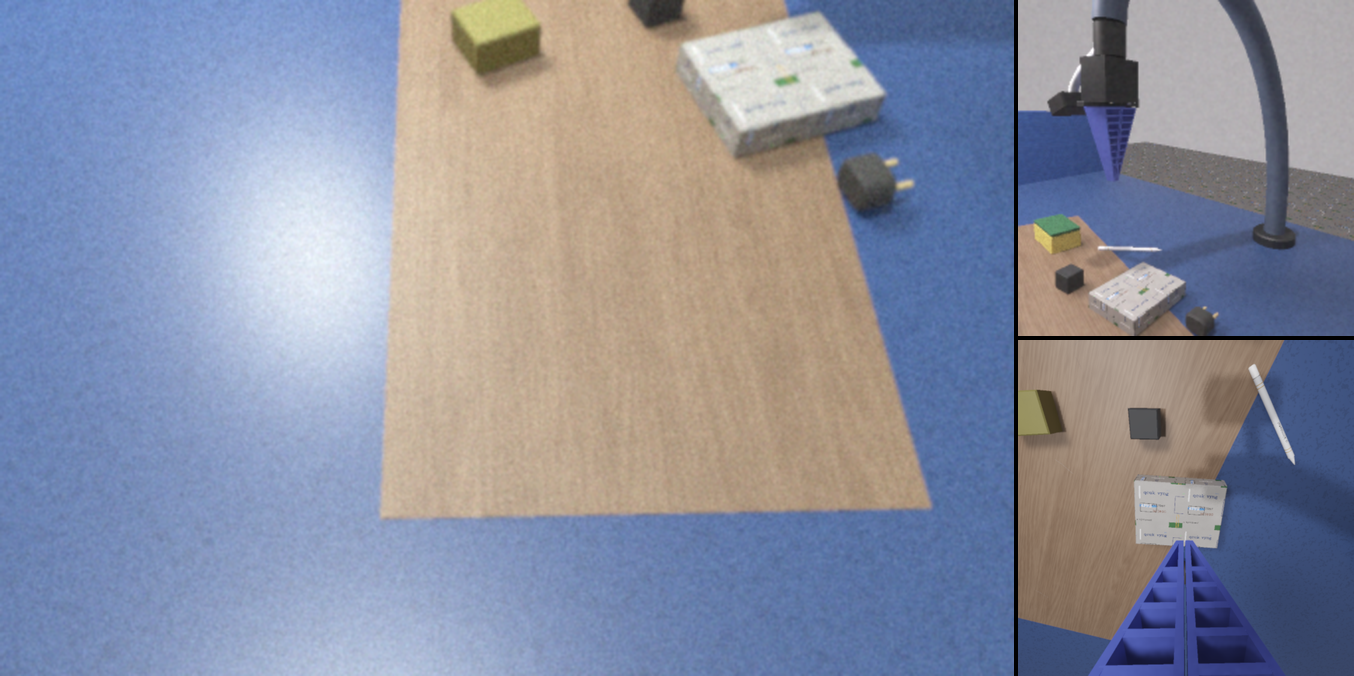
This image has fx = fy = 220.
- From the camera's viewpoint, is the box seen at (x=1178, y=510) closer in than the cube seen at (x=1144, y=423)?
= No.
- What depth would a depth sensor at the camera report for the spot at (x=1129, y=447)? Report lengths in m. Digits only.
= 0.253
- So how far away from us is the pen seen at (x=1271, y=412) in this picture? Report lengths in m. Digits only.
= 0.231
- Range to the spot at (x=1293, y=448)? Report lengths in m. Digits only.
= 0.255
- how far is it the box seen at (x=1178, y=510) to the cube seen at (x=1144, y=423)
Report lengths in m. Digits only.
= 0.103
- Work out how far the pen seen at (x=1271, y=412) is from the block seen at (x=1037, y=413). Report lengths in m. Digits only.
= 0.237
